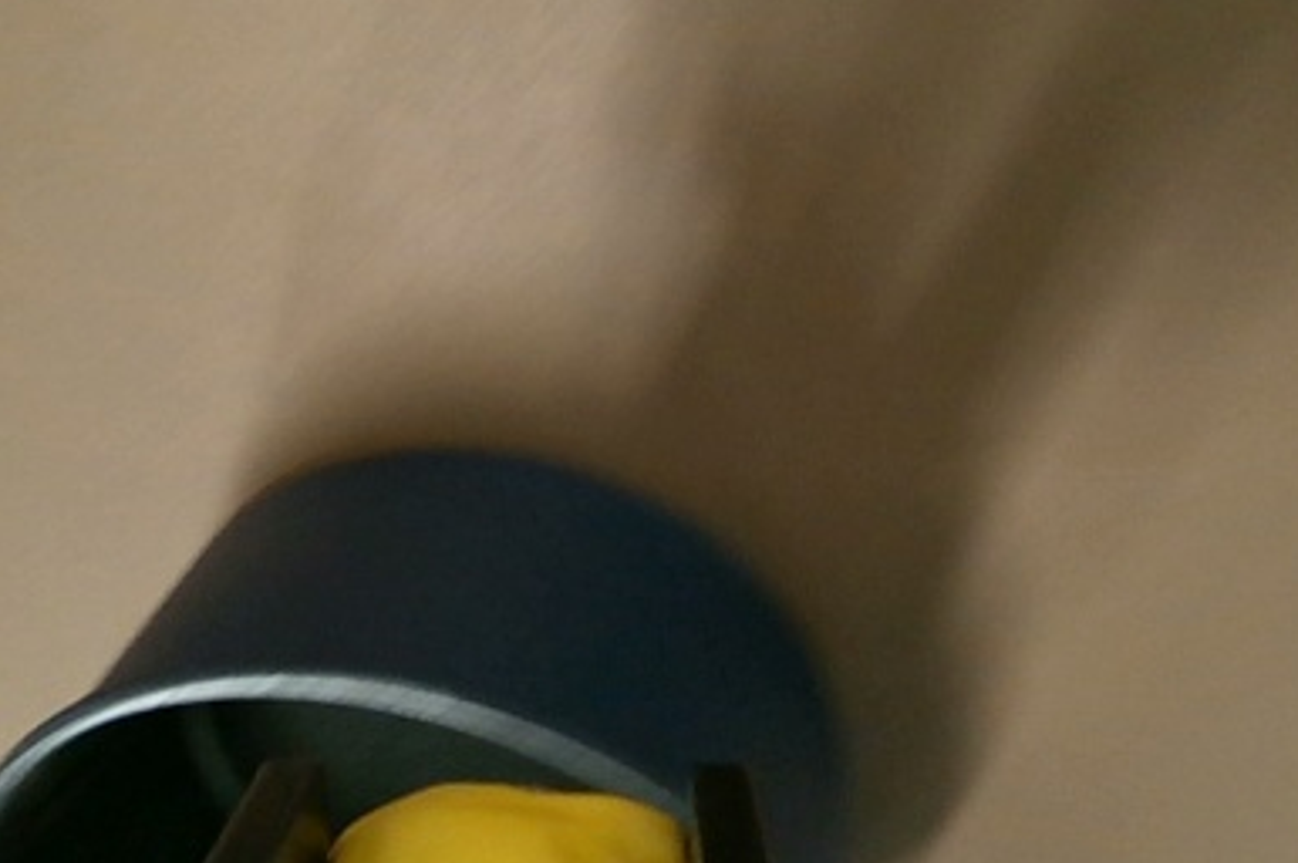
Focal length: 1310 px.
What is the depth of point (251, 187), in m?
0.257
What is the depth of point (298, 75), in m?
0.246
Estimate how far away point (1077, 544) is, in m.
0.254
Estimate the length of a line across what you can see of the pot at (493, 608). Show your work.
Actual size: about 14.8 cm
Opposite edges: (28, 735), (809, 651)
Size in the image = sqrt((809 - 28)^2 + (735 - 651)^2) = 786 px
